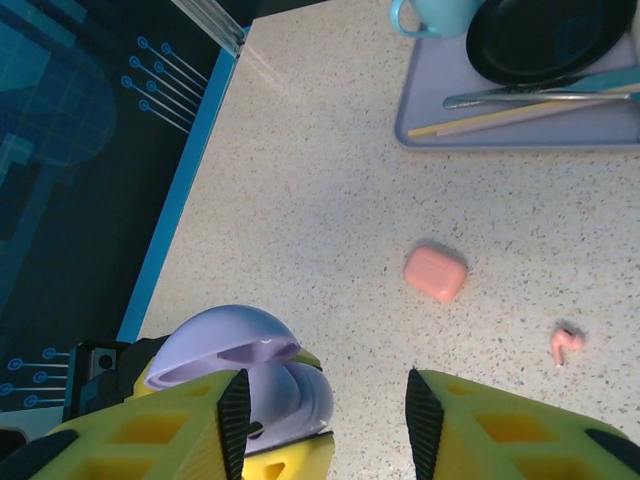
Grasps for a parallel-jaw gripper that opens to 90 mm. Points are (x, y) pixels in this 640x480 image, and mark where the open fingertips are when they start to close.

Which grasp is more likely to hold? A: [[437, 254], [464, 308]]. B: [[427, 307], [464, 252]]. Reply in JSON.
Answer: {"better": "B", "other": "finger_hits_object"}

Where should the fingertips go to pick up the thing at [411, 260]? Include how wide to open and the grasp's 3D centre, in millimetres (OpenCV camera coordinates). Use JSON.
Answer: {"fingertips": [[420, 302], [451, 246]], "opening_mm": 65, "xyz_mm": [116, 31, 397]}

